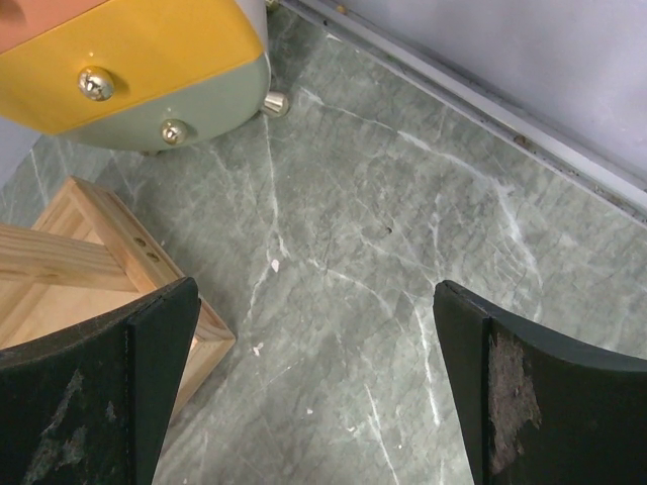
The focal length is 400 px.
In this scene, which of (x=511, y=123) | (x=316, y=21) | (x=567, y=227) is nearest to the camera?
(x=567, y=227)

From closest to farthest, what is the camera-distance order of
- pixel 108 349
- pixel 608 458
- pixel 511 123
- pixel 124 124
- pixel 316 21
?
1. pixel 608 458
2. pixel 108 349
3. pixel 511 123
4. pixel 124 124
5. pixel 316 21

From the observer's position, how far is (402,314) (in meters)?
0.302

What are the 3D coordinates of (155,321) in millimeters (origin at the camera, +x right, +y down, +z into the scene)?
(-50, 23, 112)

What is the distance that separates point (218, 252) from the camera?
374 mm

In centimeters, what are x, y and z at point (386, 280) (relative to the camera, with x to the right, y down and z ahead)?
(4.3, 3.2, 31.1)

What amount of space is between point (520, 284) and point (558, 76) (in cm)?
14.5

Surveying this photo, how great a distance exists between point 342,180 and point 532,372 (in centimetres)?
27.7

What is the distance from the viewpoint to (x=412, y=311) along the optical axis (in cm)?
29.9

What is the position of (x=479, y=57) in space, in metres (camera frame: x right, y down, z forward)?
(0.118, -0.145, 0.313)

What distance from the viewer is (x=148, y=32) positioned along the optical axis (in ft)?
0.802

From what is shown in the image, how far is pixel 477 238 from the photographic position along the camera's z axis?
293 millimetres

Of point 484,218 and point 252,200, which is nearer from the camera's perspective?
point 484,218

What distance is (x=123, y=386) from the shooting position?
0.095m

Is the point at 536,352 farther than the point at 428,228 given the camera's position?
No

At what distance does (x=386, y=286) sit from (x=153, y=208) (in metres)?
0.262

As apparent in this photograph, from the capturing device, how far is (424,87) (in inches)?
13.12

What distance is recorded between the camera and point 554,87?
0.280 m

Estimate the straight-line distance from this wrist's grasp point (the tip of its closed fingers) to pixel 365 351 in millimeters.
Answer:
174

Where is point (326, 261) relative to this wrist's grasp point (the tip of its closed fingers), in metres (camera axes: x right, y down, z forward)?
(-0.001, 0.001, 0.183)

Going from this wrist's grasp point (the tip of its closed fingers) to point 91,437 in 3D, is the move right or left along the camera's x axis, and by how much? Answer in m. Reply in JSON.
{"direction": "left", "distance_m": 0.048}

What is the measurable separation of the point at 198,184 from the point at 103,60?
153mm

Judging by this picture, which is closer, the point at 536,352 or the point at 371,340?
the point at 536,352

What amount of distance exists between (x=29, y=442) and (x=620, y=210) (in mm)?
320

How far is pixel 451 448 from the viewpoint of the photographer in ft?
0.892

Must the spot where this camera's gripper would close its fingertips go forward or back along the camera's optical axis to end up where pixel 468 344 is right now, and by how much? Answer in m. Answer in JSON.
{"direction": "back", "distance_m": 0.037}

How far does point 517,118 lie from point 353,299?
0.633 ft
